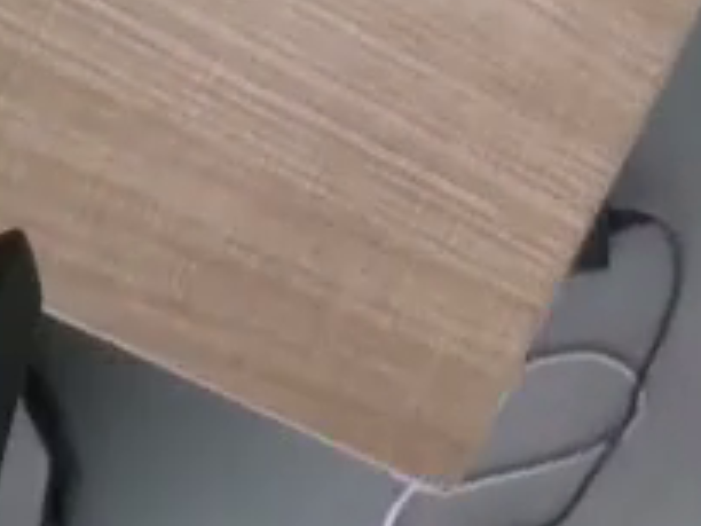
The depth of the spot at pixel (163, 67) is eleven inches.
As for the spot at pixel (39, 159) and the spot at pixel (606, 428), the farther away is the spot at pixel (606, 428).
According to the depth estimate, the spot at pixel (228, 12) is eleven inches from the camera.
